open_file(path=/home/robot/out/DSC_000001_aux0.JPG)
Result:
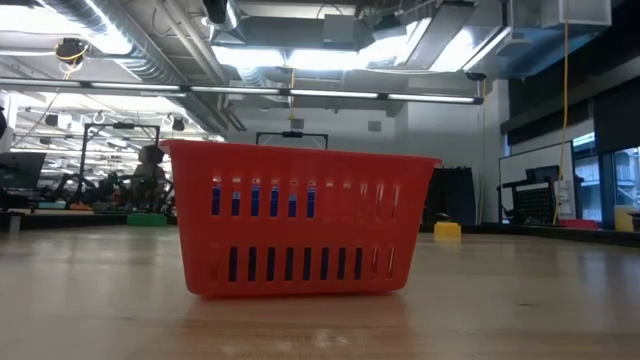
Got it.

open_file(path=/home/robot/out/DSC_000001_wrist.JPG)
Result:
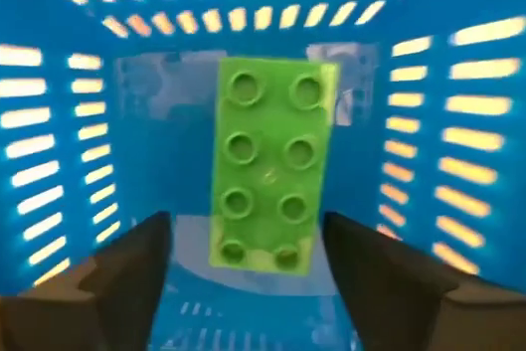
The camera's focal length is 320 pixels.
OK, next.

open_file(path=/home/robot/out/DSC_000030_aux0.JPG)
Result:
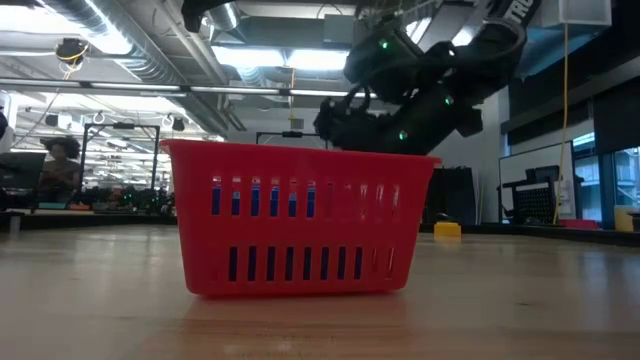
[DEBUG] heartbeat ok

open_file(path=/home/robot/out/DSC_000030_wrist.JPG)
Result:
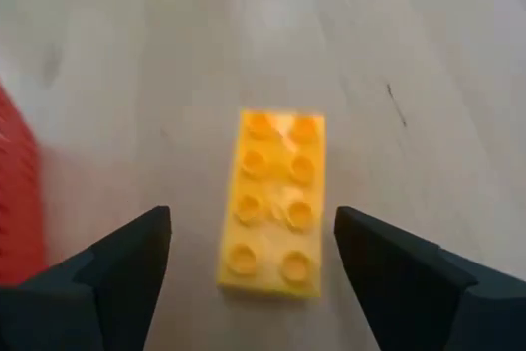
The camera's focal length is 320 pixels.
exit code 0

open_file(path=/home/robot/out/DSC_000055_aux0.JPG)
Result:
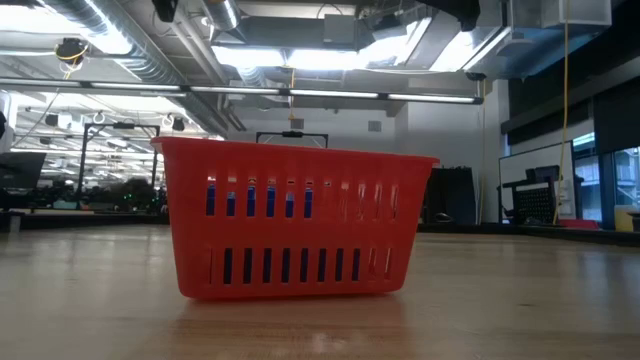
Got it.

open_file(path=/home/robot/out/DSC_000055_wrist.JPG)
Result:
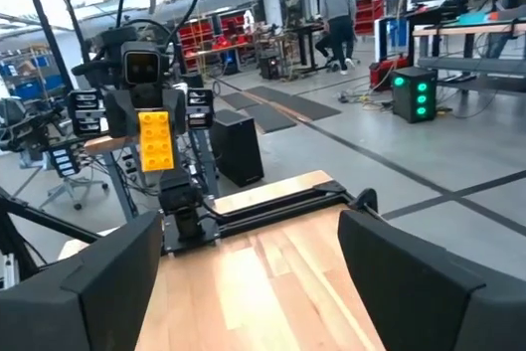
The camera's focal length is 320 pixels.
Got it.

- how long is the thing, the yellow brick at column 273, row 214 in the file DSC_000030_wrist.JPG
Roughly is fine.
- 63 mm.
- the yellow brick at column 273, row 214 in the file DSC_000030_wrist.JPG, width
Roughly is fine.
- 31 mm.
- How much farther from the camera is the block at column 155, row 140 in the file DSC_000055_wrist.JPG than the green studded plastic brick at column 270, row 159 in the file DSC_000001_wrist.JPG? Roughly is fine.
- 274 mm.
